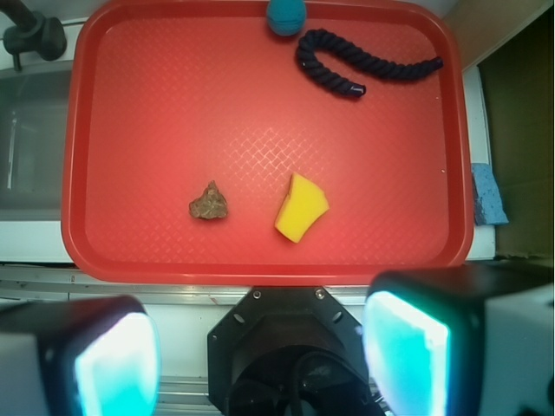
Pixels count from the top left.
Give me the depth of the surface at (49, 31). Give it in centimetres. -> 29 centimetres.
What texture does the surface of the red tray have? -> A fine raised diamond pattern
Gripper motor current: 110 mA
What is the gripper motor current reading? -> The gripper motor current is 110 mA.
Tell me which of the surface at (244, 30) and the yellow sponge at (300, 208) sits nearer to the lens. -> The yellow sponge at (300, 208).
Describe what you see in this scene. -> A red tray holds a dark twisted rope, a blue ball-like object at its top edge, a small brown rock-like lump and a yellow chunk that looks like foam. Part of a sink and tap is visible on the left, and a blue piece lies just outside the tray on the right. Black gripper parts with bright cyan glowing areas are at the bottom.
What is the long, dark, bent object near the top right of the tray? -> It is a piece of dark rope.
